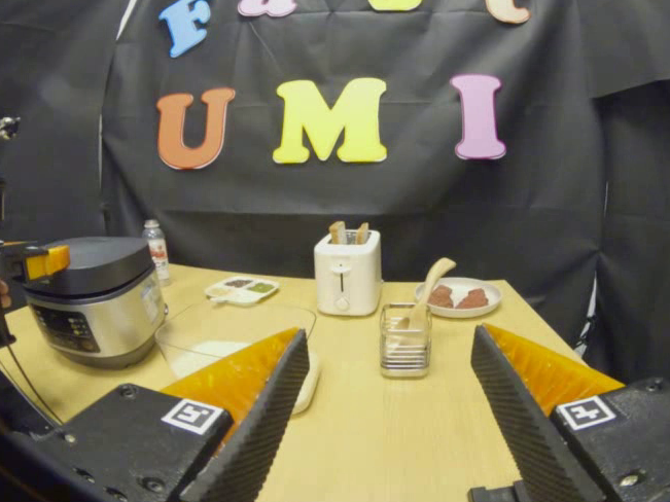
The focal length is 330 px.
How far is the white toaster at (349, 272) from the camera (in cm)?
65.0
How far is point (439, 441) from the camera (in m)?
0.266
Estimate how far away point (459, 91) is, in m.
0.928
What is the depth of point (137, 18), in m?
0.845
